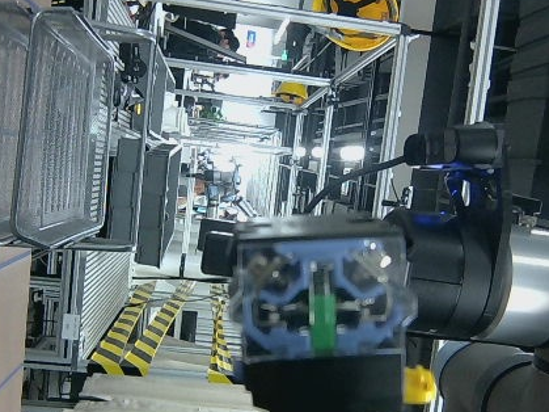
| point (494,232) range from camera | 34.8 cm. |
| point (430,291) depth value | 33.7 cm. |
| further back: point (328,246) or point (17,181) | Point (17,181). |
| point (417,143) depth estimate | 38.4 cm. |
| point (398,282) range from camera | 12.2 cm. |
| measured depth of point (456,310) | 34.2 cm. |
